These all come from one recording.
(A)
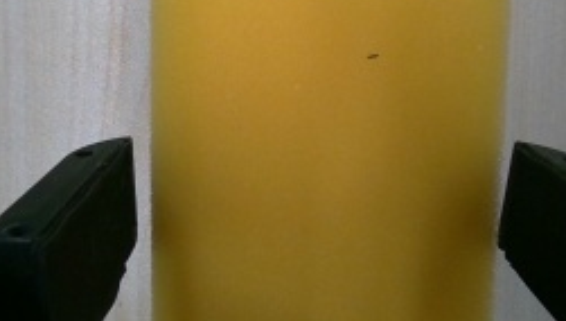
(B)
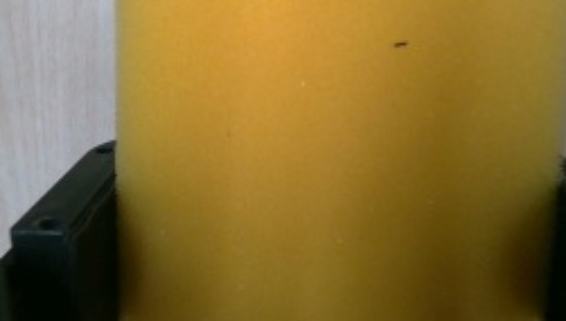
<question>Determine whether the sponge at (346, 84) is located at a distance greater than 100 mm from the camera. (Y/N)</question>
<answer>N</answer>
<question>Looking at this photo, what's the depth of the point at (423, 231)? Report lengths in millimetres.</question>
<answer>~71 mm</answer>
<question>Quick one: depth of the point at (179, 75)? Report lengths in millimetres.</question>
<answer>~66 mm</answer>
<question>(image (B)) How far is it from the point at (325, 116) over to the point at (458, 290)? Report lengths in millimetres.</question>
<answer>~33 mm</answer>
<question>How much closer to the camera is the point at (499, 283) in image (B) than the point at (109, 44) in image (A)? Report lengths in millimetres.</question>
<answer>48 mm</answer>
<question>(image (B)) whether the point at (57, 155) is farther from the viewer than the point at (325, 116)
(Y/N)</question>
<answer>Y</answer>
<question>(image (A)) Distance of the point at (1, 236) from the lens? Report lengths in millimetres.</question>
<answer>~62 mm</answer>
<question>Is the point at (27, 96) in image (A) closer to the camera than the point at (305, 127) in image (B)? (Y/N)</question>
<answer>N</answer>
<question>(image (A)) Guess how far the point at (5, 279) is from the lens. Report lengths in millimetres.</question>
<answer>~62 mm</answer>
